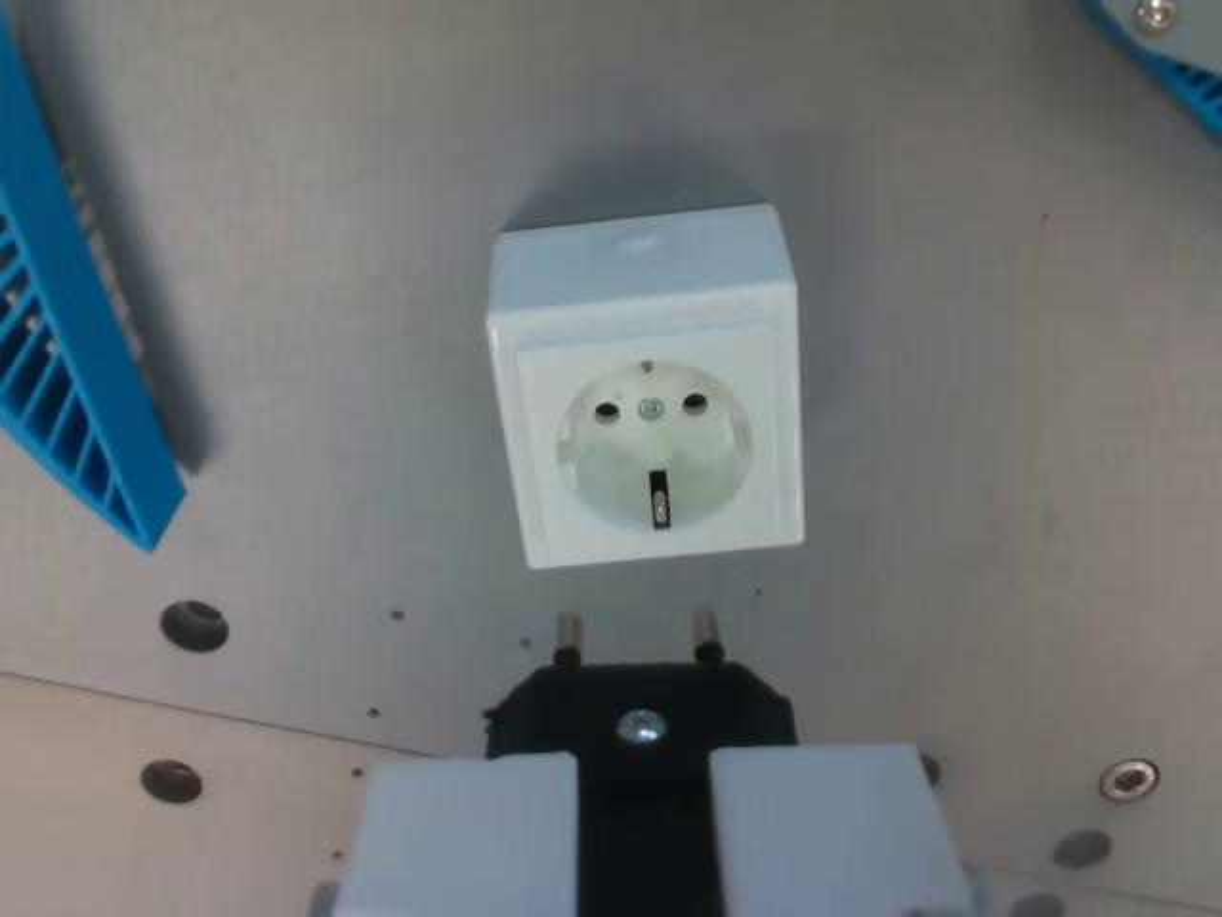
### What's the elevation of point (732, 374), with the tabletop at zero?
4.9 cm

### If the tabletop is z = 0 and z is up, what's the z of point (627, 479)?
3.9 cm

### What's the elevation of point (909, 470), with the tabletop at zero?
0.0 cm

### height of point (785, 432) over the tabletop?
5.0 cm

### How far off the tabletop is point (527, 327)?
4.9 cm

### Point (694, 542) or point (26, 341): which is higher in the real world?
Point (694, 542)

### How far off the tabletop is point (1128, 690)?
0.0 cm

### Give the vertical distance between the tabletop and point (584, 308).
4.7 cm

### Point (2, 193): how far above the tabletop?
3.2 cm

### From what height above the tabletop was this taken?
25.3 cm

